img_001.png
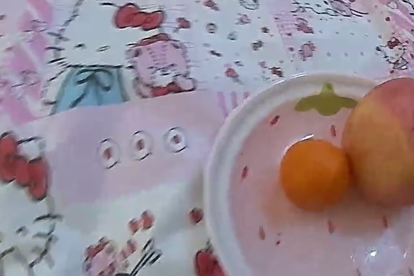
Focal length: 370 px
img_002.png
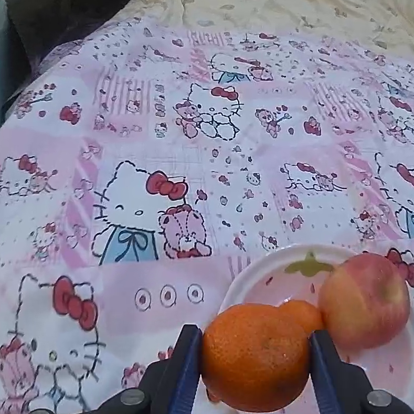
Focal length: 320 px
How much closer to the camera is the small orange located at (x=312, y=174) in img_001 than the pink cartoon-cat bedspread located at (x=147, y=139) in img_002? 14.4 centimeters
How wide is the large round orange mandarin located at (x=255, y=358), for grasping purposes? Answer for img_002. 3.7 centimeters
